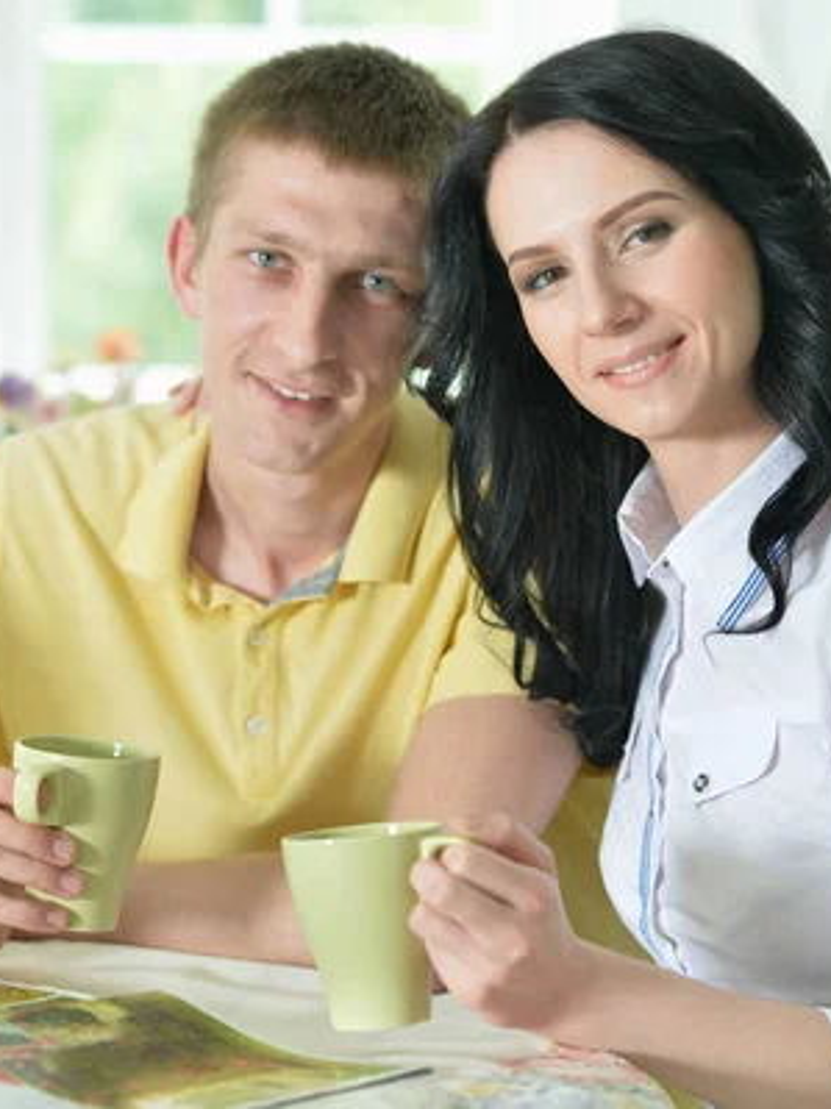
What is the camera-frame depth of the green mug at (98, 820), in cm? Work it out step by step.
Edge pixels: (85, 738), (85, 934)
Actual size across the line of sight ≈ 11.5 cm
Apparent size = 934 - 738 = 196 px
Focal length ≈ 3730 px
Depth = focal length * actual size / apparent size = 3730 * 11.5 / 196 = 218.9 cm
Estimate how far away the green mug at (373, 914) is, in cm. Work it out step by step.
Edge pixels: (367, 823), (367, 1032)
Actual size across the line of sight ≈ 11.2 cm
Apparent size = 1032 - 823 = 209 px
Depth = focal length * actual size / apparent size = 3730 * 11.2 / 209 = 199.9 cm
